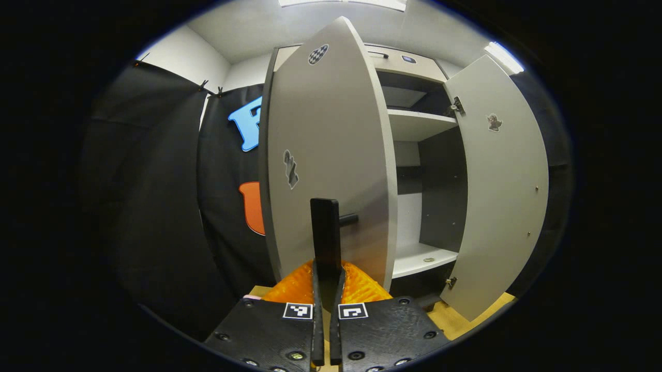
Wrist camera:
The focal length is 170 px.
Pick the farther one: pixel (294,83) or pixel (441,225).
pixel (441,225)
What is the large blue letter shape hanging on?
A black curtain
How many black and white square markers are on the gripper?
Two
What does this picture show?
A wide-angle view from a gripper in front of a pale cabinet with its doors open, with black curtains around it.
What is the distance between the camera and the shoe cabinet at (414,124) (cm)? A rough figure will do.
about 37 centimetres
